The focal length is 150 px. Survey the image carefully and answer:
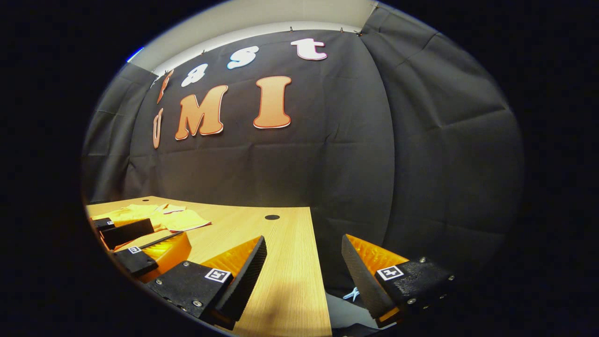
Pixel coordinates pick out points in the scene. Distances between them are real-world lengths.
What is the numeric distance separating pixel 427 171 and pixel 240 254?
1.902ft

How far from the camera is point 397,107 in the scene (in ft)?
1.571

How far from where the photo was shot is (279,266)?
8.61 inches

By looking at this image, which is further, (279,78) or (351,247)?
(279,78)

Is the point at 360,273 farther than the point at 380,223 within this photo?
No

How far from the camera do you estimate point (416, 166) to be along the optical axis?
0.435m

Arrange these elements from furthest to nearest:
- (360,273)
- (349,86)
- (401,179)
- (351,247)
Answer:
(349,86) > (401,179) > (351,247) > (360,273)

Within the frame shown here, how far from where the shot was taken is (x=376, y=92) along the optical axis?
1.766 feet

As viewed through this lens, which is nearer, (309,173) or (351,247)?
(351,247)

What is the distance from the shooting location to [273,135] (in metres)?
0.615

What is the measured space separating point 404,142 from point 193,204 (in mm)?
1017

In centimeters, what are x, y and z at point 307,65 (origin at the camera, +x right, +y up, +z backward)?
(3.9, 60.4, -56.5)

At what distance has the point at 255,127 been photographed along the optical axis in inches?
23.99

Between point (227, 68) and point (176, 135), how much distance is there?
50.9 centimetres

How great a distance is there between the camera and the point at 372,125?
56.0 cm

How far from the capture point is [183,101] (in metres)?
0.580

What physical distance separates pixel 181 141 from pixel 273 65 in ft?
2.160

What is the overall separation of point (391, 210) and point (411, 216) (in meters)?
0.106

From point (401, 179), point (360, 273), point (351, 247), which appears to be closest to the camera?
point (360, 273)

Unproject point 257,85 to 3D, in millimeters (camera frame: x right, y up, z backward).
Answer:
(-198, 468, -579)

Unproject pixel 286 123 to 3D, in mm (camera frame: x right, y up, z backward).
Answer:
(-58, 237, -607)

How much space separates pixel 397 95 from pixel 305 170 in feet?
1.830

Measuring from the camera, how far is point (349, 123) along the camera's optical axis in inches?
23.40
